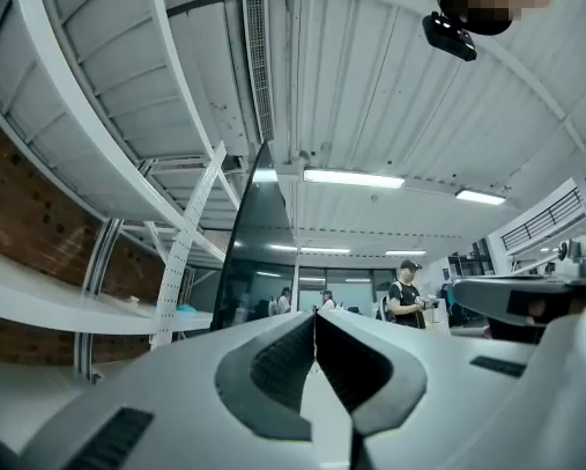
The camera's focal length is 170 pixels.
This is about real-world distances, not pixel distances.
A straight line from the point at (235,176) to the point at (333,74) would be 154.7cm long.
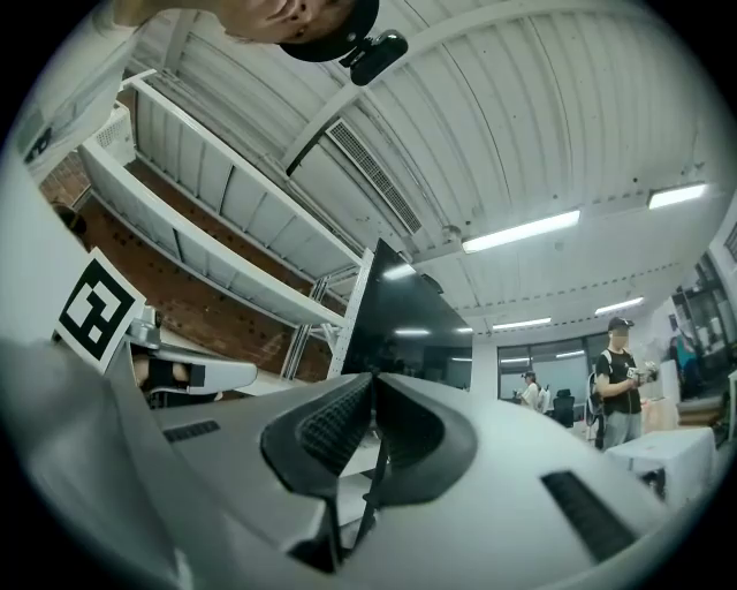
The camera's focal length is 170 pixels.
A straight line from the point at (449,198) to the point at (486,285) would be 178.5cm long.
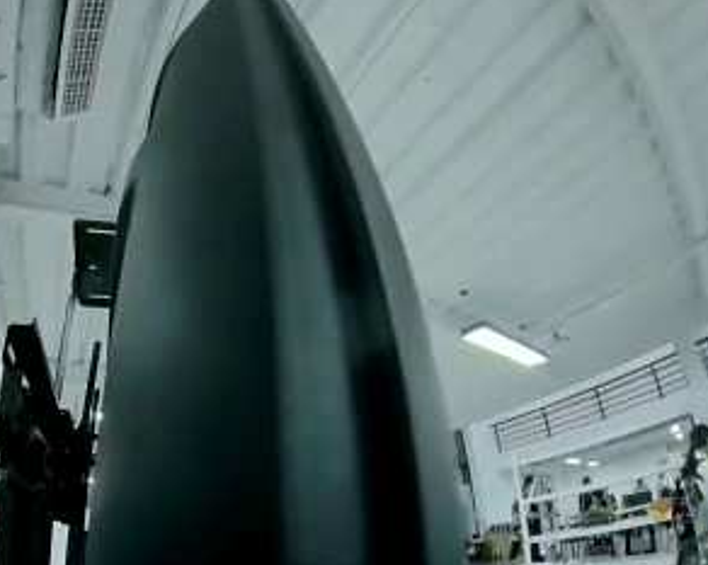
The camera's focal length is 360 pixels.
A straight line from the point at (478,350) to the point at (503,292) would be 94.8cm long.
